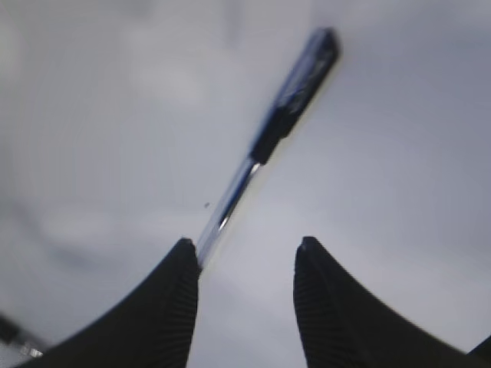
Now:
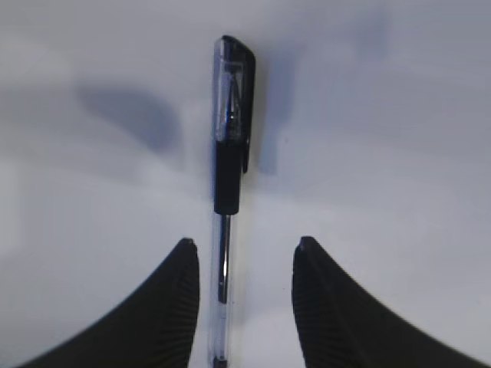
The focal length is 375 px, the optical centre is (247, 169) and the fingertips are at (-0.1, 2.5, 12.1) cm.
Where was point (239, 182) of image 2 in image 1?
[277, 143]
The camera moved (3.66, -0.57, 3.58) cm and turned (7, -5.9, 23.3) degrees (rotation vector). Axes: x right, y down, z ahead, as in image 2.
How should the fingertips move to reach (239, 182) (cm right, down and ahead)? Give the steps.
Same point in image 1: (277, 143)
Lens distortion: small
Corrected for the turn = (277, 143) rotated by (-7, 5.9, -23.3) degrees = (311, 170)
Shift in x = 311 - 239 = 72 px
Pixels from centre = 311 - 247 = 64 px
Depth = (focal length · move right - pixels from centre · move ahead) / shift = (375 · 3.66 - 64 · 3.58) / 72 = (1372.5 - 229.12) / 72 = 1143.38 / 72 = 15.9 cm
Right of the camera = (x - centre x) · depth / focal length = (239 - 247) · 15.9 / 375 = -0.3 cm
Down from the camera = (y - centre y) · depth / focal length = (182 - 169) · 15.9 / 375 = 0.6 cm
Offset = (right, down, depth) - fingertips = (-0.3, 0.6, 15.9) - (-0.1, 2.5, 12.1) = (-0.2, -1.9, 3.8) cm
Between the fingers? no
